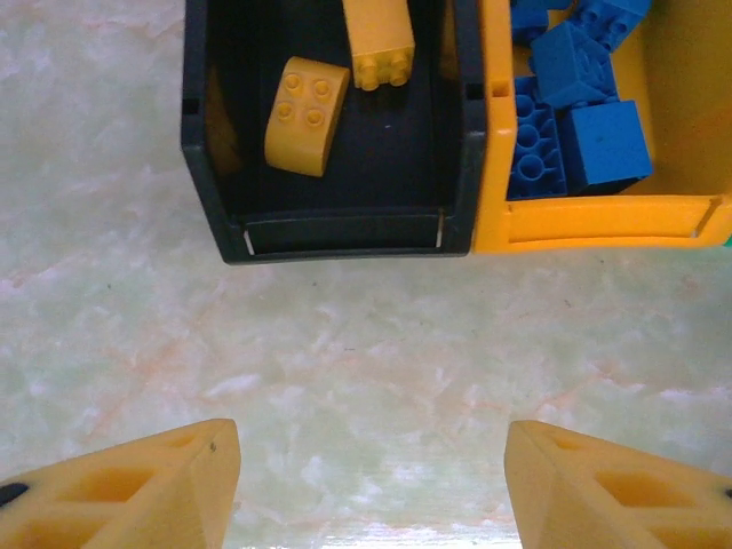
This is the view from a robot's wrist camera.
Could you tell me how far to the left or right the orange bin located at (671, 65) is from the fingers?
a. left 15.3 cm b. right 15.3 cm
b.
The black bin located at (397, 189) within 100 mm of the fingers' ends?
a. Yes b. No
b.
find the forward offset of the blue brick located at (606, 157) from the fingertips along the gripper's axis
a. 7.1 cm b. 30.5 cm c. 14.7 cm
c.
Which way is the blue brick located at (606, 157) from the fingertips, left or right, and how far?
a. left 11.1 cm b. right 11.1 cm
b.
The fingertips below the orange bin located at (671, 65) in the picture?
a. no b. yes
b.
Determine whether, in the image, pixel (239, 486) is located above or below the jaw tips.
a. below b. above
a.
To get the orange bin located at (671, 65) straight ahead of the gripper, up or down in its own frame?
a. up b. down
a.
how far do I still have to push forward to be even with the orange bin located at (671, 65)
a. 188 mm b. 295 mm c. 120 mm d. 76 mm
a.
